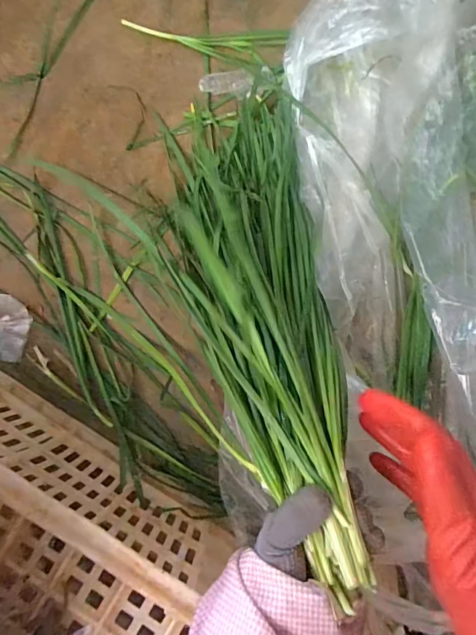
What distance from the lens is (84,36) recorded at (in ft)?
1.781

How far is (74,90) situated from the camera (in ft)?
1.779

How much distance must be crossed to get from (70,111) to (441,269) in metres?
0.483

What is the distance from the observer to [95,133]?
0.536 metres

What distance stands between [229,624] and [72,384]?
1.032 feet

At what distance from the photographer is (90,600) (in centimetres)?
32.8

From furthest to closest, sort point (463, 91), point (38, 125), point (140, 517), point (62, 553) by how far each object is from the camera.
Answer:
point (38, 125)
point (463, 91)
point (140, 517)
point (62, 553)

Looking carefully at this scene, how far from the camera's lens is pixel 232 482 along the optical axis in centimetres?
45.3

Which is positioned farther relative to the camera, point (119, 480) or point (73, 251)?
point (73, 251)

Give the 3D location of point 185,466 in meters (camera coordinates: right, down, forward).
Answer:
(-0.060, 0.171, 0.496)

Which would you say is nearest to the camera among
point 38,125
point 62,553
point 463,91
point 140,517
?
point 62,553

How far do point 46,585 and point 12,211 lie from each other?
0.415 m

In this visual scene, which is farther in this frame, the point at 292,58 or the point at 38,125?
the point at 38,125

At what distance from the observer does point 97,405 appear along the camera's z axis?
0.491 meters

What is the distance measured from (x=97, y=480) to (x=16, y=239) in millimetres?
304

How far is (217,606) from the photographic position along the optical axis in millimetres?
303

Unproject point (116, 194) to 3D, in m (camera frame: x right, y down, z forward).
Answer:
(-0.148, -0.151, 0.529)

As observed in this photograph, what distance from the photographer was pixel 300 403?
0.329m

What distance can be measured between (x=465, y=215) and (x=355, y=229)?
12.7cm

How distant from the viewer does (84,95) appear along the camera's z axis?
21.30 inches

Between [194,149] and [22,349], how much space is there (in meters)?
0.315

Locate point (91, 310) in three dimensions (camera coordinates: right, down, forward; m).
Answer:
(-0.175, -0.008, 0.517)
